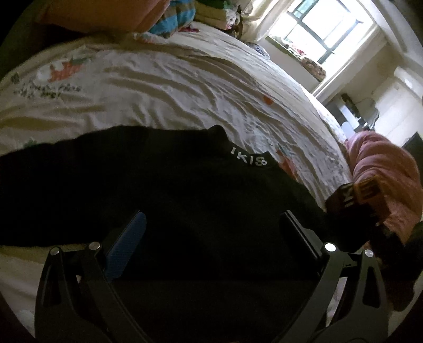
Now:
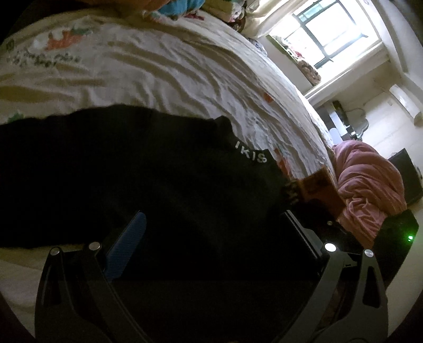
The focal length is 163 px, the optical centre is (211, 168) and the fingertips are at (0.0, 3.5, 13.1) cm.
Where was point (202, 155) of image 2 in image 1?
[196, 164]
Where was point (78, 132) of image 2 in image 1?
[83, 152]
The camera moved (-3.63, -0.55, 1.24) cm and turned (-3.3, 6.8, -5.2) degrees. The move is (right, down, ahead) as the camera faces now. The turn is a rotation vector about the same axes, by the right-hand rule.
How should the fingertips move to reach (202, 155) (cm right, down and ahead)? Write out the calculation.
In image 1: (196, 164)
Lens distortion: small
With the camera's turn undone = (196, 164) rotated by (3.3, -6.8, 5.2) degrees = (177, 152)
Parallax in x = 177 - 202 = -25 px
Pixels from centre = 177 - 211 = -34 px
Depth = (focal length * move right - pixels from centre * move ahead) / parallax = (163 * (-3.63) - (-34) * 1.24) / (-25) = (-591.69 - (-42.16)) / (-25) = -549.53 / (-25) = 22.0 cm
Right of the camera = (x - centre x) * depth / focal length = (202 - 211) * 22.0 / 163 = -1.2 cm
Down from the camera = (y - centre y) * depth / focal length = (155 - 168) * 22.0 / 163 = -1.8 cm
From the fingertips = (right, down, depth) - fingertips = (-1.2, -1.8, 22.0) - (0.0, 3.5, 13.1) = (-1.2, -5.3, 8.9) cm
Between the fingers? no
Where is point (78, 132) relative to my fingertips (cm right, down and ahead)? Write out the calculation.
In image 1: (83, 152)
Lens distortion: too large to triangulate
Estimated depth ~ 12.5 cm
Right of the camera ~ -13.9 cm
Down from the camera ~ -3.8 cm
From the fingertips = (right, down, depth) - fingertips = (-13.9, -3.8, 12.5) - (0.0, 3.5, 13.1) = (-13.9, -7.3, -0.6) cm
Between the fingers? no
